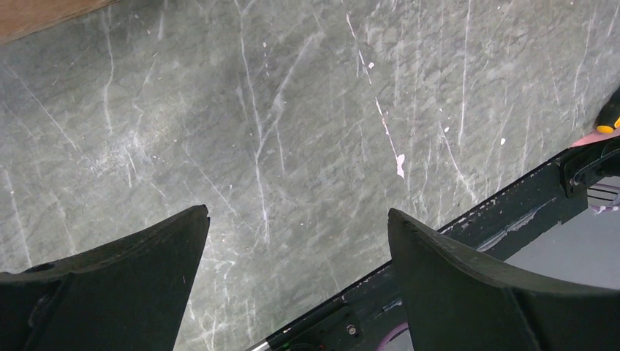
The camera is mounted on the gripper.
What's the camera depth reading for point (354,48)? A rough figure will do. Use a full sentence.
Seen from the camera, point (354,48) lies at a depth of 36 cm.
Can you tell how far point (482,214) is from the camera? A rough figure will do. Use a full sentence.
The camera is separated from point (482,214) by 48 cm.
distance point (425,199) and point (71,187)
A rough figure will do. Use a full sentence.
The distance of point (425,199) from point (71,187) is about 42 cm.
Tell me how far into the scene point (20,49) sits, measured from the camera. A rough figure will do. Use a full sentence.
The distance between the lens and point (20,49) is 27 cm.
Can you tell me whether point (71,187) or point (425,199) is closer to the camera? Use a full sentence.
In the comparison between point (71,187) and point (425,199), the closer to the camera is point (71,187).
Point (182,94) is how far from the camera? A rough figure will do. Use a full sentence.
Point (182,94) has a depth from the camera of 32 cm.
